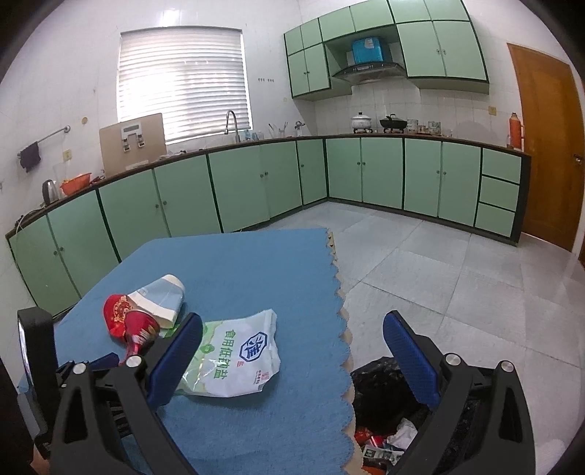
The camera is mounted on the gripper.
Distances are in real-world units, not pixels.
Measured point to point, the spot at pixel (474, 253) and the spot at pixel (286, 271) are five feet apart.
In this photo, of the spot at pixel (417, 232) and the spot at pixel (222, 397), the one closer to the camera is the spot at pixel (222, 397).
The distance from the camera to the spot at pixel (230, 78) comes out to six feet.
